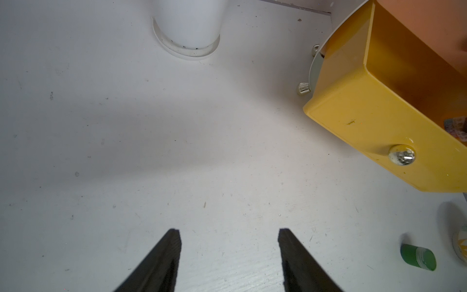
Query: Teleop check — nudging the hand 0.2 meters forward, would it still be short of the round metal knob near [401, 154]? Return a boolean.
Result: False
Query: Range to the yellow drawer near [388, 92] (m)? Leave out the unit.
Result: 0.154
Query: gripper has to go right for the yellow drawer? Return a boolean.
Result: True
